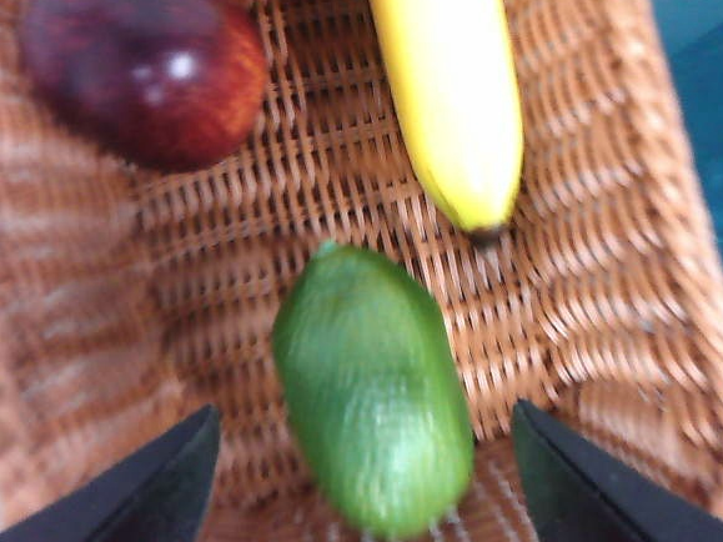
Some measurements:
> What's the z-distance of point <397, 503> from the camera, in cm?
15.2
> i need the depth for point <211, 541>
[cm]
18.6
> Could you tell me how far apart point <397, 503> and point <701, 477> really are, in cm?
8.4
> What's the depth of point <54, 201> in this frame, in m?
0.172
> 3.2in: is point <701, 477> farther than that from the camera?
Yes
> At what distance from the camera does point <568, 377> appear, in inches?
7.9
